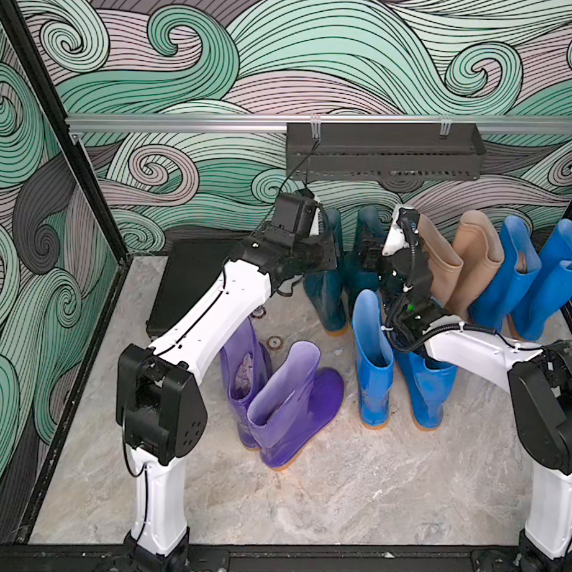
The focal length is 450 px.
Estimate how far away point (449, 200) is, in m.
1.161
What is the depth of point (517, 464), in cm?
87.5
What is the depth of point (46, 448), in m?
0.937
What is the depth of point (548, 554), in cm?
63.0
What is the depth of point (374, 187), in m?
1.152
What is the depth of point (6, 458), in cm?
82.6
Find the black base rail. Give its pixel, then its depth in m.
(209, 569), 0.751 m
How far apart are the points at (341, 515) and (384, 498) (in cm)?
8.6
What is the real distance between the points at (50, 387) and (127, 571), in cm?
44.5
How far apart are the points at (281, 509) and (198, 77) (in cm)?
85.6
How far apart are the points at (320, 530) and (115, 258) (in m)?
0.885
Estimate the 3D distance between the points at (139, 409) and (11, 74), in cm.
72.0
